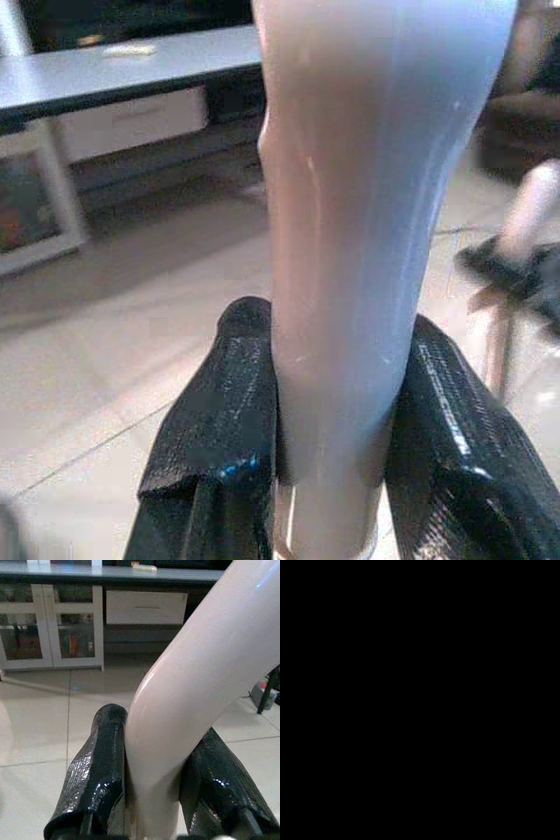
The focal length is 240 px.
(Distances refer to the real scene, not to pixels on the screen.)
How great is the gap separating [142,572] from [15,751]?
842mm

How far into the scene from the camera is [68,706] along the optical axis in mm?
1147

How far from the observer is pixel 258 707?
1.21 m

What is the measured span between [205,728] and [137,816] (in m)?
0.04

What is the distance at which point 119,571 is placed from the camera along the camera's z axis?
914 mm

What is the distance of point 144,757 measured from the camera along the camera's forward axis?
0.209 feet

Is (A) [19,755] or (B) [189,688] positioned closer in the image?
(B) [189,688]

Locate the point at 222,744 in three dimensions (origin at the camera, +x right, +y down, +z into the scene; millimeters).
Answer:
(23, 12, 66)

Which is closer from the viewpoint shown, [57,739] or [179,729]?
[179,729]

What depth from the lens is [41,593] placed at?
1195 millimetres

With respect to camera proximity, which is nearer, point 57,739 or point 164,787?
point 164,787

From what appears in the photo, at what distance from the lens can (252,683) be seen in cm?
6.3

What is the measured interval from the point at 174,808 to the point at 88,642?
54.96 inches

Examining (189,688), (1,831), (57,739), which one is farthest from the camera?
(57,739)

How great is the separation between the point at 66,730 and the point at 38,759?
17.5 cm

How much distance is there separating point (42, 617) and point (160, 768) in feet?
4.56

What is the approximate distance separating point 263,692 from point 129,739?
1.32 m

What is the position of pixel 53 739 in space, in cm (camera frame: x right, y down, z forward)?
(-35.6, 16.3, 94.9)

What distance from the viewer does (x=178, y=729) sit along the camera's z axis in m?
0.06

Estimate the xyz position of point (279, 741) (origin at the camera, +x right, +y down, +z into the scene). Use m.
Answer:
(0.592, 0.175, 1.031)

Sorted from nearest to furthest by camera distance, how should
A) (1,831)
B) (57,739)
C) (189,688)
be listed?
1. (189,688)
2. (1,831)
3. (57,739)

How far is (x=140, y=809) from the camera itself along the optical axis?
73mm

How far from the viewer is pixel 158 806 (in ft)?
0.23
